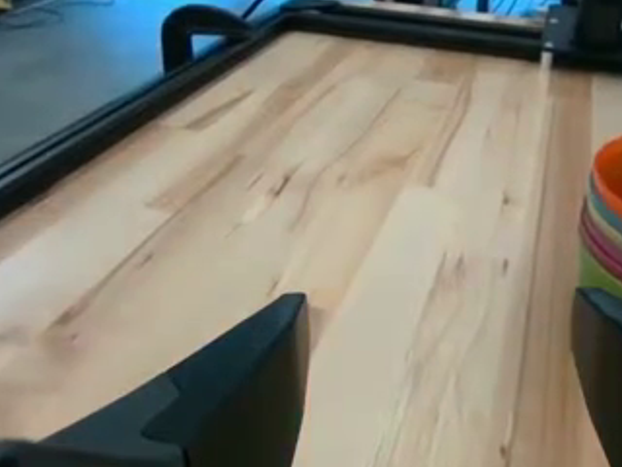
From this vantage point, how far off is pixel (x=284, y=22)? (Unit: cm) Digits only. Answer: 76.6
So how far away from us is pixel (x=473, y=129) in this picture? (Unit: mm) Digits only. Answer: 530
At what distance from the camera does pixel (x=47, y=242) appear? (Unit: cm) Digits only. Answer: 39.6
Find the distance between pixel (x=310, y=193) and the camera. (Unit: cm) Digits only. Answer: 44.0
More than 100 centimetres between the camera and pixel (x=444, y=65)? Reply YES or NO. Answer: NO
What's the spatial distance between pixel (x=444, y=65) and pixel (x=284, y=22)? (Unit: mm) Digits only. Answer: 214
